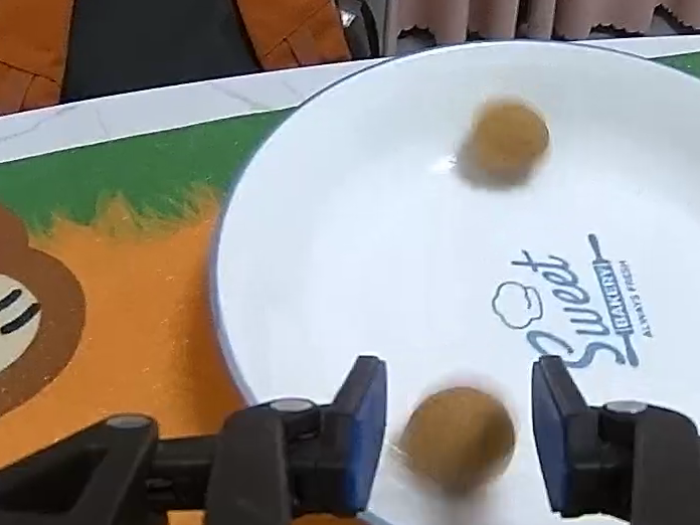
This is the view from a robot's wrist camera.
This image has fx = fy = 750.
(1) From this photo, how wide is the small brown round fruit at pixel (507, 140)? Write numbers in words.
Solution: Three centimetres
(2) Give the depth of the small brown round fruit at pixel (507, 140) relative to the camera. Write numbers in words.
Solution: Twenty-six centimetres
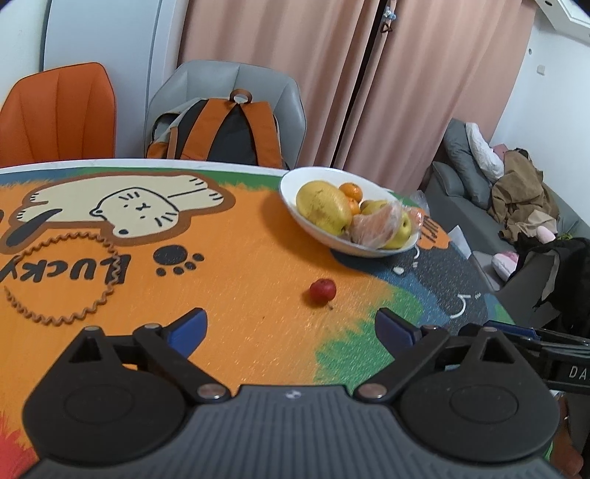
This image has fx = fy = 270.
(3) Give the depth of the yellow pear at pixel (320, 202) relative to the camera. Write numbers in words.
Solution: Thirty-one centimetres
